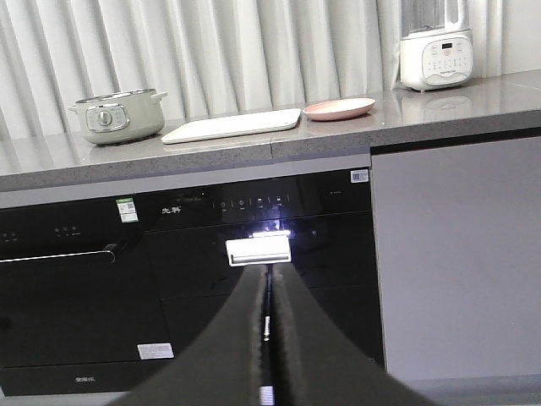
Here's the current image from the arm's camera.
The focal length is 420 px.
Someone directly behind the camera, looking where it looks, wants to face the white blender at column 436, row 50. Should they turn right or left?
right
If the hand sits mid-frame, which side of it, right or left, has more room to spare because of the white blender at column 436, row 50?
left
To centre the pot at column 122, row 116 in a zoomed-in view, which direction should the view window pan, left or right?
left
